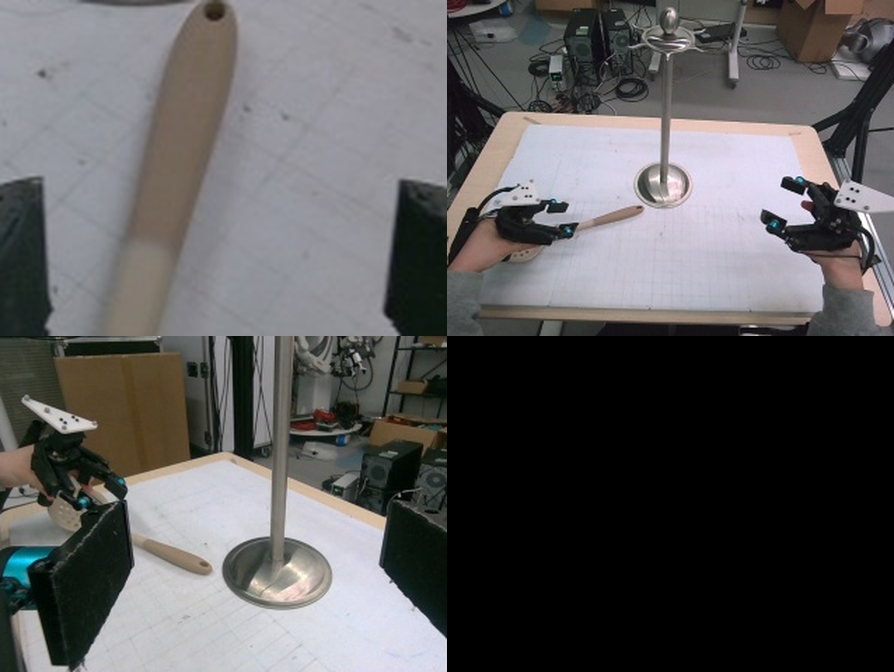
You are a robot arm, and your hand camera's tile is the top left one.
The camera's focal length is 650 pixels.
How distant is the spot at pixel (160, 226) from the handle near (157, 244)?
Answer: 0.6cm
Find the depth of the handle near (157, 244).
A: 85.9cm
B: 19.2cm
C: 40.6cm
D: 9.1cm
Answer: B: 19.2cm
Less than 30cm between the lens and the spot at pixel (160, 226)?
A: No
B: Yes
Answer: B: Yes
